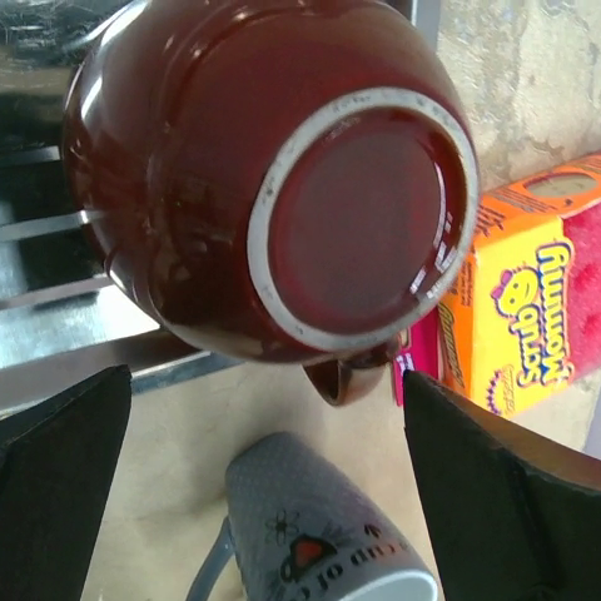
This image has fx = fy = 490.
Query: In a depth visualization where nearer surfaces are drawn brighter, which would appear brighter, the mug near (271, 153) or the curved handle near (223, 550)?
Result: the mug
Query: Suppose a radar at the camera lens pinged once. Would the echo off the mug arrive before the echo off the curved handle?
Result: yes
